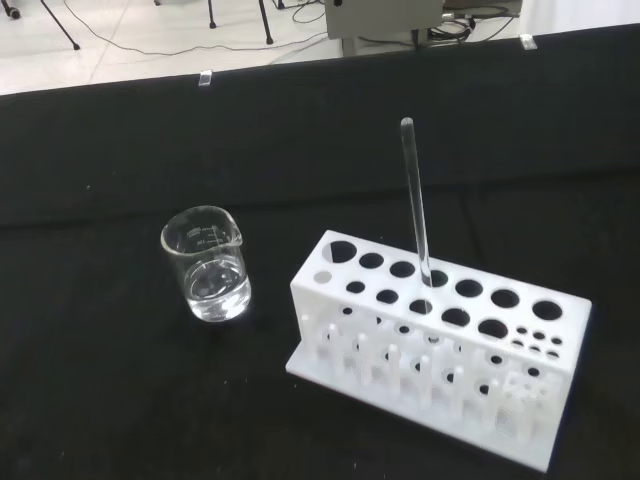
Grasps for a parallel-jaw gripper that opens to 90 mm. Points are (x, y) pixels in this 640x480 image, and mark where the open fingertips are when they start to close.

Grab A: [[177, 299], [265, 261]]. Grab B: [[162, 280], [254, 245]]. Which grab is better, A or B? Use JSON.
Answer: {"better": "B", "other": "slips"}

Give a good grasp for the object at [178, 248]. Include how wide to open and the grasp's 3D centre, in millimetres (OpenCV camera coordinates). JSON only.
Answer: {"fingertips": [[158, 267], [249, 236]], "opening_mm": 90, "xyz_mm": [-113, 10, 584]}

